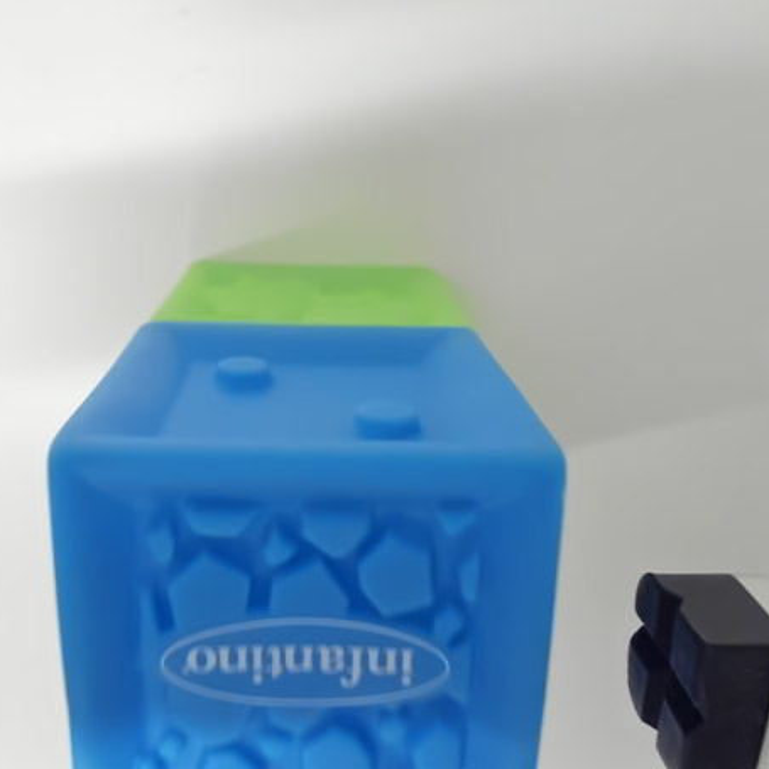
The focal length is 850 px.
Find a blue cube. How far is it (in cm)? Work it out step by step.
Position in the image: (308, 516)
Edge pixels: (54, 545), (556, 545)
Size in the image = 556 - 54 = 502 px
Physical size ~ 5.3 cm
Depth = focal length * physical size / size in the image = 850 * 5.3 / 502 = 9.0 cm
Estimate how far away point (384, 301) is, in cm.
15.8
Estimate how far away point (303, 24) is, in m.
0.176
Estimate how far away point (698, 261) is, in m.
0.189
